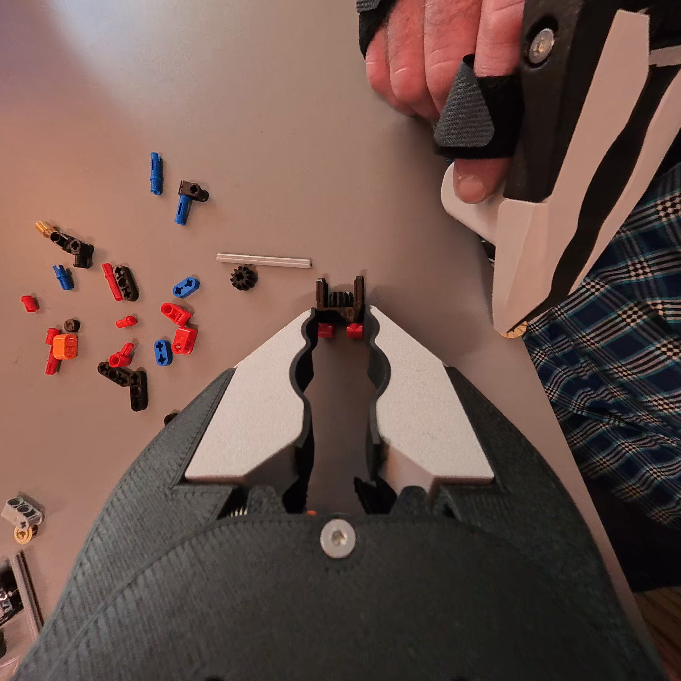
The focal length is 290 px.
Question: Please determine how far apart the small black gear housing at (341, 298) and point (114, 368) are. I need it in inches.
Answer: approximately 5.6 inches

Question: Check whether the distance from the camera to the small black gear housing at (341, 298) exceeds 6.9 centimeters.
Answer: yes

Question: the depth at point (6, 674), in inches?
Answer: approximately 6.8 inches

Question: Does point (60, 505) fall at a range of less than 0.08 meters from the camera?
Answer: no

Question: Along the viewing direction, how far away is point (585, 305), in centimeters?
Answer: approximately 14.0 centimeters

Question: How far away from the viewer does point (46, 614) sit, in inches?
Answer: approximately 6.8 inches

